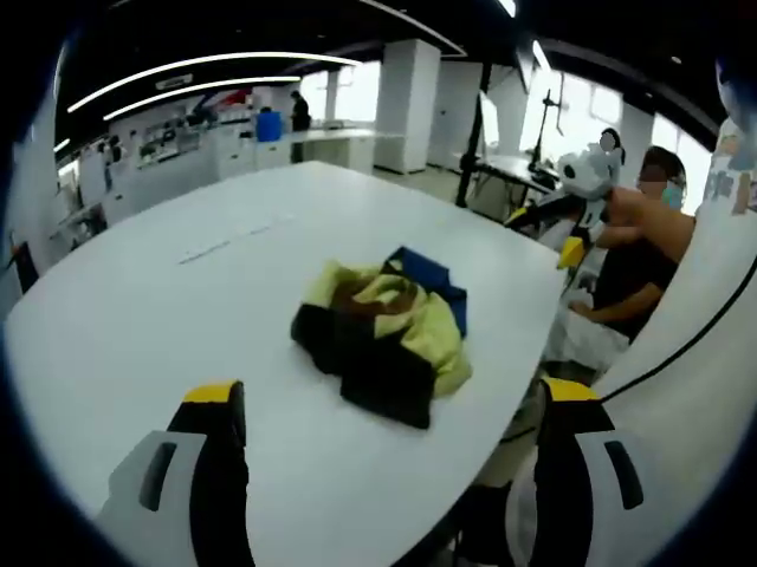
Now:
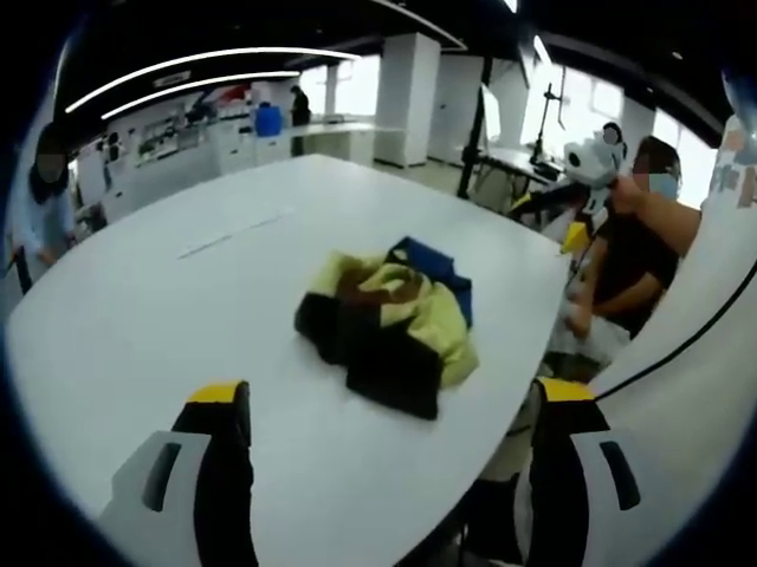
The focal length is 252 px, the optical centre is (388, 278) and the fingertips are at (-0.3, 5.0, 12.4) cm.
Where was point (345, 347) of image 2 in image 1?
[340, 357]
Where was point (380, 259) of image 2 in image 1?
[375, 270]
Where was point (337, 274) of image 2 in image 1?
[333, 285]
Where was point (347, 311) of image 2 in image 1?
[341, 321]
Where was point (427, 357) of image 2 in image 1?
[420, 367]
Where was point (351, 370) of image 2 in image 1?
[345, 379]
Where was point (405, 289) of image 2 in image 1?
[399, 301]
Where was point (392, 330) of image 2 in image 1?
[385, 340]
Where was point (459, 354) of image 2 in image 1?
[452, 365]
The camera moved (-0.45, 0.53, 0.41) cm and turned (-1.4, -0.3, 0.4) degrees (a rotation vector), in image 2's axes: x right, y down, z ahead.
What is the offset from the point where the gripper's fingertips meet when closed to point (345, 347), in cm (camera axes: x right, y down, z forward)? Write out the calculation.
Match in image 1: (340, 357)
Lens distortion: small
Corrected for the turn = (340, 357) rotated by (1.4, 0.3, -0.4) degrees = (342, 351)
Disparity in y = 351 - 347 = 4 px, too small to triangulate
Estimated depth: about 24.0 cm
Right of the camera: about -4.2 cm
Down from the camera: about 6.8 cm
Offset = (right, down, depth) - fingertips = (-4.2, 6.8, 24.0) - (-0.3, 5.0, 12.4) = (-3.9, 1.8, 11.6) cm
Between the fingers? no
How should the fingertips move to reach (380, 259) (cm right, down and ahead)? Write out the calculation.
Match in image 1: (375, 270)
Lens distortion: small
Corrected for the turn = (375, 270) rotated by (1.4, 0.3, -0.4) degrees = (376, 264)
Disparity in y = 264 - 259 = 5 px, too small to triangulate
Estimated depth: about 33.9 cm
Right of the camera = (x - centre x) * depth / focal length = (380 - 388) * 33.9 / 252 = -1.1 cm
Down from the camera = (y - centre y) * depth / focal length = (259 - 278) * 33.9 / 252 = -2.6 cm
Offset = (right, down, depth) - fingertips = (-1.1, -2.6, 33.9) - (-0.3, 5.0, 12.4) = (-0.8, -7.6, 21.5) cm
Between the fingers? no
